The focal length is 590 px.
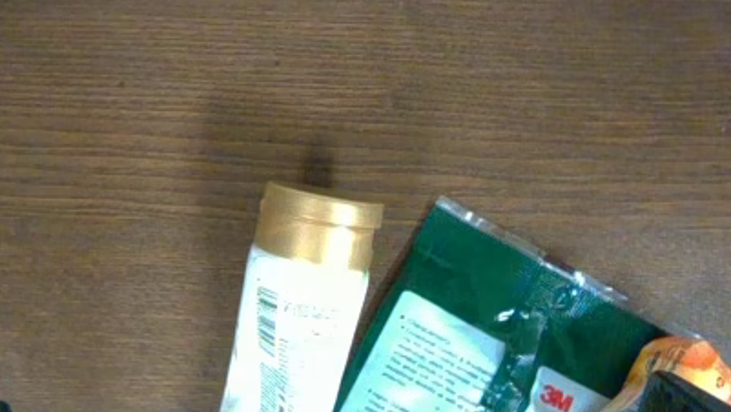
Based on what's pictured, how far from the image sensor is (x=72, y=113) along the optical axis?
0.833ft

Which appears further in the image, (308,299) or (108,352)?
(108,352)

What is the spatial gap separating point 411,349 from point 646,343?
0.352 ft

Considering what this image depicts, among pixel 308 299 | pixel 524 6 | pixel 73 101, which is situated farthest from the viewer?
pixel 524 6

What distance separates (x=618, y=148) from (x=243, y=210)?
0.571 ft

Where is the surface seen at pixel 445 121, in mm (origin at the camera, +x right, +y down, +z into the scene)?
(35, -38, 274)

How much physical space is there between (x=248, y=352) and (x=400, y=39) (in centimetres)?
15.2

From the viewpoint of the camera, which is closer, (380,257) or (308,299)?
(308,299)

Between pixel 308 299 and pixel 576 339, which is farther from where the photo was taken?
pixel 576 339

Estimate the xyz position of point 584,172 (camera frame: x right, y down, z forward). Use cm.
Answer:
(9.9, -1.5, 28.2)

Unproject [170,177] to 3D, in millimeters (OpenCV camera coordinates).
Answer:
(-88, -13, 259)

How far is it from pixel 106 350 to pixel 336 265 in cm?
12.1

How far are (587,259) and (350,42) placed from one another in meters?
0.147

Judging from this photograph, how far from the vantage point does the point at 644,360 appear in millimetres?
271

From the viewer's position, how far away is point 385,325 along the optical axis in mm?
265

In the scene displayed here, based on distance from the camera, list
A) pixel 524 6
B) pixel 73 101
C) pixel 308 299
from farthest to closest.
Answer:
1. pixel 524 6
2. pixel 73 101
3. pixel 308 299

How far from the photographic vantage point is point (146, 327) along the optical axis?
25.9cm

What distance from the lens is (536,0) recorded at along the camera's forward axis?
27.8 centimetres

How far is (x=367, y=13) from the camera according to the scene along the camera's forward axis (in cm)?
26.9

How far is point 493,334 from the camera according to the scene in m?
0.268

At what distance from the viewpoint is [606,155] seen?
0.928 feet

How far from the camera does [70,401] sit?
0.255 meters

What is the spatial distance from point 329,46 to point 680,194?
17.6 centimetres
